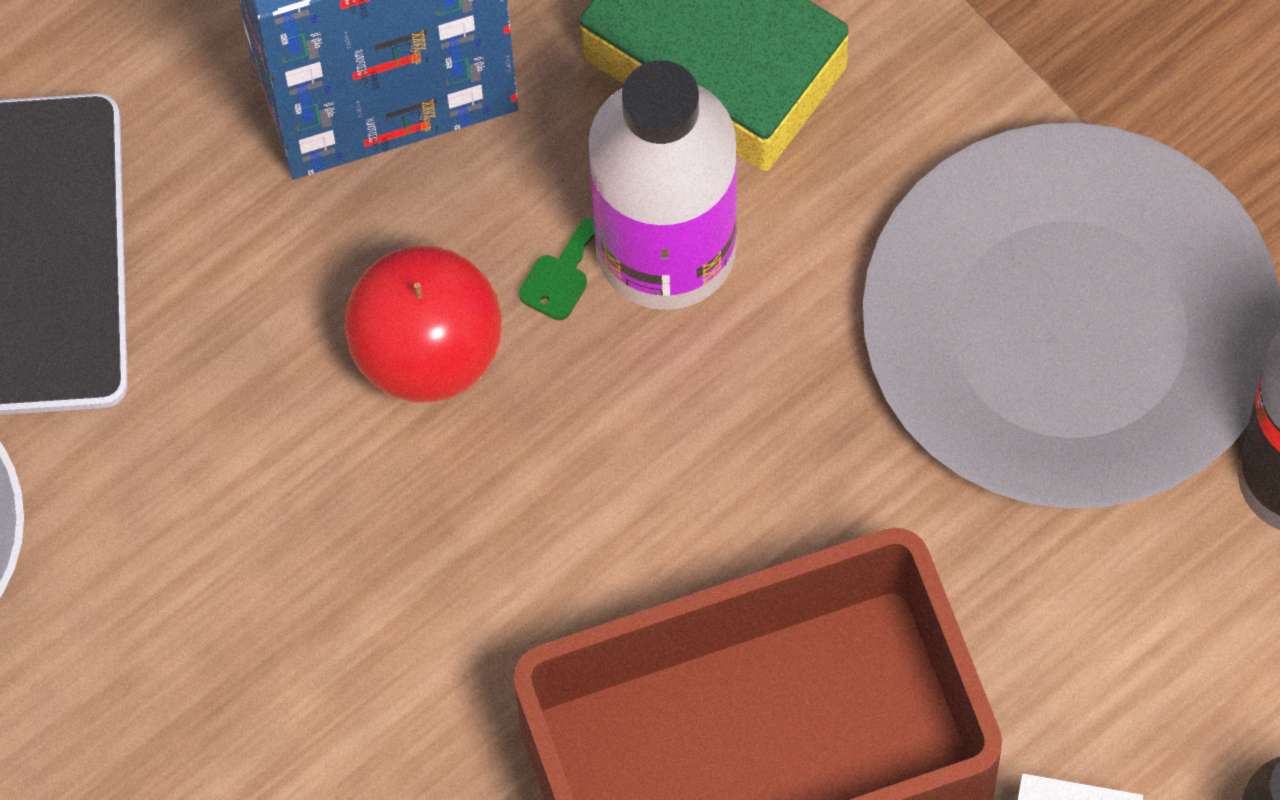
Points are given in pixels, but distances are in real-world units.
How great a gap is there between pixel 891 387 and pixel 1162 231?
136 millimetres

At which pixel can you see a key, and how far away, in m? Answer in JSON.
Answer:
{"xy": [559, 277], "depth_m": 2.029}

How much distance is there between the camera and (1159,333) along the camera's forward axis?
2.014 metres

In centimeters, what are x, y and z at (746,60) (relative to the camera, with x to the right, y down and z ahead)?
(4.4, -14.0, 202.7)

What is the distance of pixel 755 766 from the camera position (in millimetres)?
1949

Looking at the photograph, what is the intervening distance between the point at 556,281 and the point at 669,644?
177mm

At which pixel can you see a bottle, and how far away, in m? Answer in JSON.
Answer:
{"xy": [664, 188], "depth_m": 1.927}

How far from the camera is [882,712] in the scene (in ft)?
6.418

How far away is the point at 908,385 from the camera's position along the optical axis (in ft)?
6.542

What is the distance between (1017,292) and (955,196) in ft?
0.155

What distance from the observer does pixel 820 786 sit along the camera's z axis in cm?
194.5

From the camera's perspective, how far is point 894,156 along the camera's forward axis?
6.728 feet

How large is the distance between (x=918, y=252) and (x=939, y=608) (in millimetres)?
179

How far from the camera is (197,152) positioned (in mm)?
2058

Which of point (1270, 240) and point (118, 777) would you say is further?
point (1270, 240)

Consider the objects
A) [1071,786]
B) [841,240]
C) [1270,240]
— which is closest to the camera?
[1071,786]

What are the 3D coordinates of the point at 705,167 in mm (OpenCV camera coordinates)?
(26, -92, 1928)

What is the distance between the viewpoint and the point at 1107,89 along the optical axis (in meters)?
2.814

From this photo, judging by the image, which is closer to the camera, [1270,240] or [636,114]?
[636,114]
